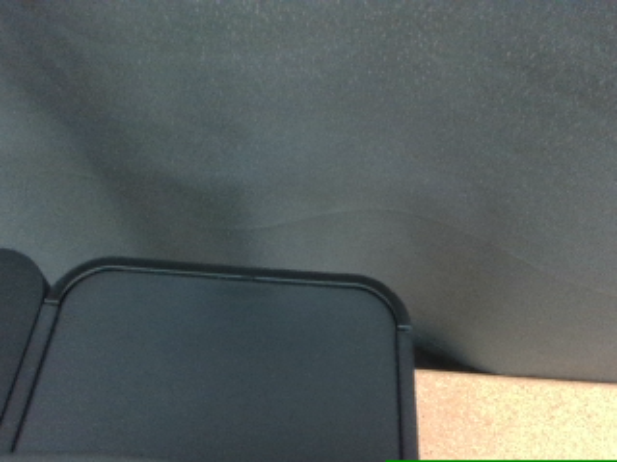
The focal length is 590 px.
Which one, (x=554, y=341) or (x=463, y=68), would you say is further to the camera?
(x=554, y=341)

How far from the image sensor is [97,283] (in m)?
0.195

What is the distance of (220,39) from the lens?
0.779 feet

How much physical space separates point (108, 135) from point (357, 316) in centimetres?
17.9

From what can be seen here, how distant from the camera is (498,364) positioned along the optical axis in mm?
498

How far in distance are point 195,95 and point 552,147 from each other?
164 millimetres

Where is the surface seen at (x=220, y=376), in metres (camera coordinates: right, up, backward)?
(-0.030, -0.045, -0.181)

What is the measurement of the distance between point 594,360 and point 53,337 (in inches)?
16.17

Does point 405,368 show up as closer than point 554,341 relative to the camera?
Yes

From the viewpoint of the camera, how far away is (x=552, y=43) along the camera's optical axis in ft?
0.758

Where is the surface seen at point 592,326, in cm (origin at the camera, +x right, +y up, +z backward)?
(18.4, -6.4, -39.9)

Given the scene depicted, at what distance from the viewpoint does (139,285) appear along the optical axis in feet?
0.643

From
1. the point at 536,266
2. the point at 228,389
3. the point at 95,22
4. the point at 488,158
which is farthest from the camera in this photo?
the point at 536,266

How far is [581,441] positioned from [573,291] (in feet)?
0.622

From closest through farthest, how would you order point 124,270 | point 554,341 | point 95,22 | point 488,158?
point 124,270, point 95,22, point 488,158, point 554,341

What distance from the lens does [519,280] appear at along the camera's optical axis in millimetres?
376

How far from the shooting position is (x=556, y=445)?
0.482 meters

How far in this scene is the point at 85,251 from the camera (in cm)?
42.4

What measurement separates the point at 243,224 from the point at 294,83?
118 millimetres

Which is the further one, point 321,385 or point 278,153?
point 278,153

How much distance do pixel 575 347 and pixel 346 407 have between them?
0.320 meters

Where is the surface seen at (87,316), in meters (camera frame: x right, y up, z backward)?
(-0.073, -0.027, -0.189)

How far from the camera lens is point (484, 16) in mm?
229
